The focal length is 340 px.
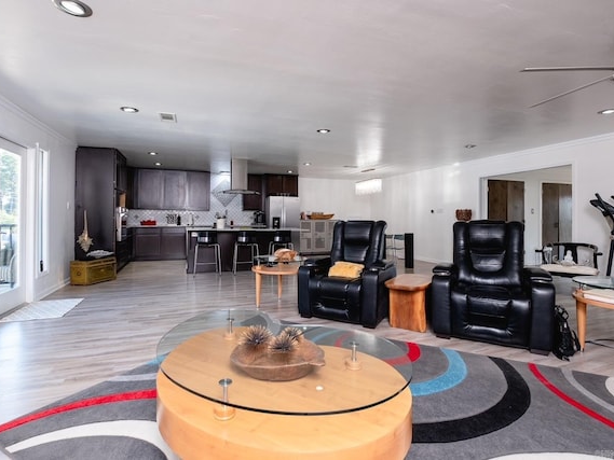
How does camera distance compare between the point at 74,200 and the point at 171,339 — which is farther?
the point at 74,200

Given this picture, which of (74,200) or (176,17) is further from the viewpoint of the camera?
(74,200)

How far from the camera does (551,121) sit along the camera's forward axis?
14.7 ft

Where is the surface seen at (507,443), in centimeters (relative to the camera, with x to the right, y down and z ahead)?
(96, 102, 167)

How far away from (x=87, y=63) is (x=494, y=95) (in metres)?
3.81

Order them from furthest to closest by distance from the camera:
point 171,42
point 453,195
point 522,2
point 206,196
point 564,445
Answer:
point 206,196
point 453,195
point 171,42
point 522,2
point 564,445

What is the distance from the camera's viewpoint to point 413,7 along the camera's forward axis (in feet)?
6.81

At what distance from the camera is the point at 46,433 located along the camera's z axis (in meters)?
1.67

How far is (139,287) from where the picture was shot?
540 cm

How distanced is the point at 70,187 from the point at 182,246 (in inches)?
143

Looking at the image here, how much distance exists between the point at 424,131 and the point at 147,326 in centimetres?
439

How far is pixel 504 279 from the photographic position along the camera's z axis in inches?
130

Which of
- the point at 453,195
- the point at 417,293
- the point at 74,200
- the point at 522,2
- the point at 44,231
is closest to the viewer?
the point at 522,2

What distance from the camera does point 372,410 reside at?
141cm

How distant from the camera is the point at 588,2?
6.78ft

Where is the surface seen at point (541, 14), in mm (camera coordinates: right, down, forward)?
(1462, -1349, 2176)

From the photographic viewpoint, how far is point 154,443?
1615mm

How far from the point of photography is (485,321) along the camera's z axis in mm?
3011

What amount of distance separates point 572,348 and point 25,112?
6082 mm

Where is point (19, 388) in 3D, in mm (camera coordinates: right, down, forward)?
(-1834, 1013, 2144)

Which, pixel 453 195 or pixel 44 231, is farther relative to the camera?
pixel 453 195

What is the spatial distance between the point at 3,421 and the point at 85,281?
13.5 ft

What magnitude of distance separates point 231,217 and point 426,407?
8.29 metres
